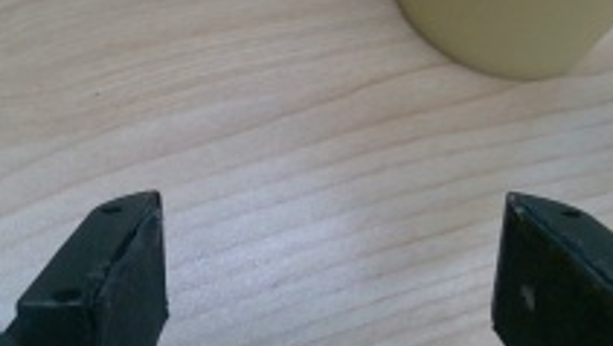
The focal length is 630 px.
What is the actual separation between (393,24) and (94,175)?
0.108 metres

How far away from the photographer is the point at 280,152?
168 mm

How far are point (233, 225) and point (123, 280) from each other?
0.075 m

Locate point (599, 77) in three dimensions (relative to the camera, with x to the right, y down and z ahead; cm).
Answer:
(9.6, -3.1, 21.4)

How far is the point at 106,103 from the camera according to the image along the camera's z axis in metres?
0.165

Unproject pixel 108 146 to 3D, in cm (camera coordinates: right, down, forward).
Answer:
(-5.0, -0.7, 15.7)

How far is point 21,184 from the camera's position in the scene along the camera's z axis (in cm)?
14.6

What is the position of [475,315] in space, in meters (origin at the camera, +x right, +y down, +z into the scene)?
(0.040, 0.034, 0.153)

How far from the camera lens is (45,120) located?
0.158 meters

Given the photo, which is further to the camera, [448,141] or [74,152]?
[448,141]

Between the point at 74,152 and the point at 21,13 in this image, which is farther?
the point at 21,13

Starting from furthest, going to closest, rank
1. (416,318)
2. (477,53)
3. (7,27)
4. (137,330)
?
(477,53)
(7,27)
(416,318)
(137,330)

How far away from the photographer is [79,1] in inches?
7.22

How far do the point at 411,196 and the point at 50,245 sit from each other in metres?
0.091

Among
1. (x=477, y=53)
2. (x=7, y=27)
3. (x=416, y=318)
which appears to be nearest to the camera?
(x=416, y=318)

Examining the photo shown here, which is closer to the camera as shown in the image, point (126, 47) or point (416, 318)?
point (416, 318)

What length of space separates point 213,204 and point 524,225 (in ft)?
0.267

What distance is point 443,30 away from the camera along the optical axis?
19.8 centimetres

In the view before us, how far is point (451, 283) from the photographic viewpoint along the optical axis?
0.515 ft

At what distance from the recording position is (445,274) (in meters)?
0.158

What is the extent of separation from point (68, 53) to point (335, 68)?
0.076 metres

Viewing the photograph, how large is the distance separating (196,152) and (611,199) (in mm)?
118

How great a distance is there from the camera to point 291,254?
0.498ft
